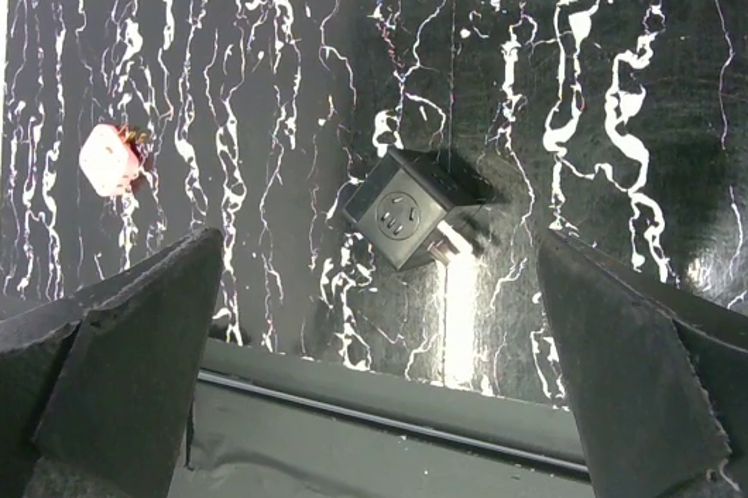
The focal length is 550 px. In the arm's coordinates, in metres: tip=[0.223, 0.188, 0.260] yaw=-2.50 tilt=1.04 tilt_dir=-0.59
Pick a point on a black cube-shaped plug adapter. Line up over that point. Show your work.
Black cube-shaped plug adapter: at (408, 195)
Where the gripper would land: (567, 226)
Error right in the image: about -0.085 m
Error up in the image: about 0.021 m
Image right, in the arm's axes = (cos(yaw), sin(yaw)) = (cos(-2.50), sin(-2.50)) = (-0.801, -0.598)
Image up, in the arm's axes = (-sin(yaw), cos(yaw)) = (0.598, -0.801)
Move = error right * image right + error up * image up = -0.085 * (-0.801, -0.598) + 0.021 * (0.598, -0.801) = (0.081, 0.034) m
New position = tip + move = (0.223, 0.188) + (0.081, 0.034) = (0.304, 0.222) m
Length of the move = sqrt(0.081^2 + 0.034^2) = 0.088 m
Lined up before the move (within 0.02 m)? 0.088 >= 0.02, so no
